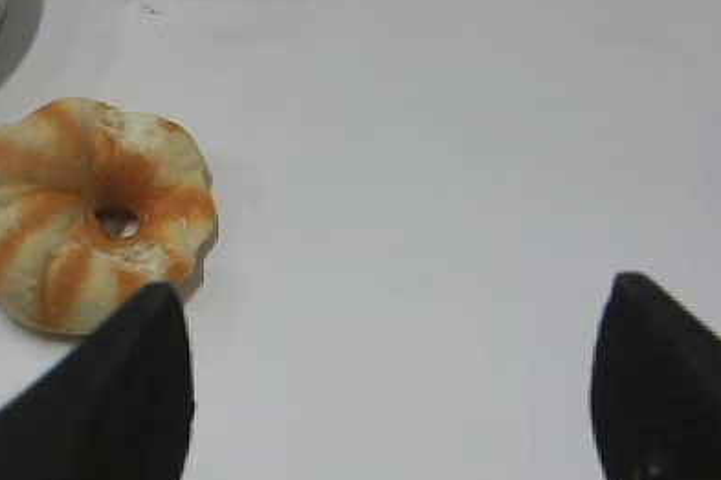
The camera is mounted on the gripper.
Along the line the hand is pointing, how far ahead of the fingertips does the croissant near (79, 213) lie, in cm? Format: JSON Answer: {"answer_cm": 21.4}
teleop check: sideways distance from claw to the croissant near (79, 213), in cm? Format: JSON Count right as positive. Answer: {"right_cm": -12.0}
